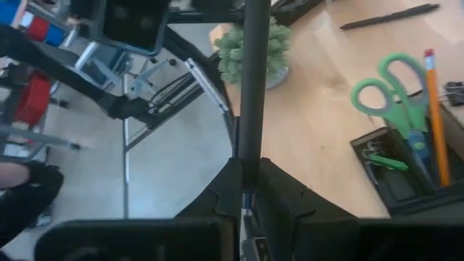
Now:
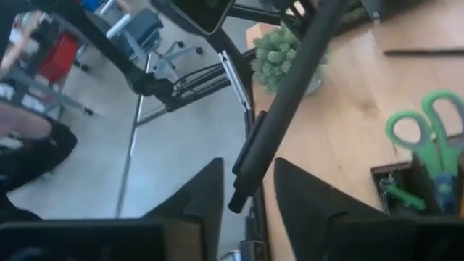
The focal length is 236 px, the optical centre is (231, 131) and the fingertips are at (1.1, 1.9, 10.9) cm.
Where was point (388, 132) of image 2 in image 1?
[355, 103]
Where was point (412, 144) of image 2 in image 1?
[379, 110]
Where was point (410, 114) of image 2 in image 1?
[370, 82]
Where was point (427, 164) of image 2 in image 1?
[397, 126]
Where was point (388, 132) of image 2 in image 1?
[354, 103]
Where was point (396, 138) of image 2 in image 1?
[364, 108]
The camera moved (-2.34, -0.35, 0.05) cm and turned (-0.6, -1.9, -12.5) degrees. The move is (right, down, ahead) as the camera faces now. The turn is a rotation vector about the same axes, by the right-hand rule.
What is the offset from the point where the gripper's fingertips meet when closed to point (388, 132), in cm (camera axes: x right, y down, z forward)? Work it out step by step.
Match in image 1: (355, 103)
Lens distortion: small, but the parallax is too slight for a reliable depth
Depth ≈ 26.9 cm
Right of the camera ≈ 18.1 cm
Down from the camera ≈ 0.1 cm
Offset = (right, down, depth) - fingertips = (18.1, 0.1, 26.9) - (1.1, 1.9, 10.9) = (17.0, -1.8, 16.0) cm
Is that point where the fingertips would close? no
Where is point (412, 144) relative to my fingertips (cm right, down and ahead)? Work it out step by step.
Match in image 1: (379, 110)
Lens distortion: small
Corrected for the turn = (379, 110) rotated by (0.6, 1.9, 12.5) degrees = (391, 141)
Shift in x = 391 - 412 = -21 px
Pixels from centre = 391 - 231 = 160 px
Depth = (focal length * move right - pixels from centre * move ahead) / shift = (236 * (-2.34) - 160 * 0.05) / (-21) = (-552.24 - 8) / (-21) = -560.24 / (-21) = 26.7 cm
Right of the camera ≈ 20.7 cm
Down from the camera ≈ 1.5 cm
Offset = (right, down, depth) - fingertips = (20.7, 1.5, 26.7) - (1.1, 1.9, 10.9) = (19.6, -0.4, 15.8) cm
Is that point where the fingertips would close? no
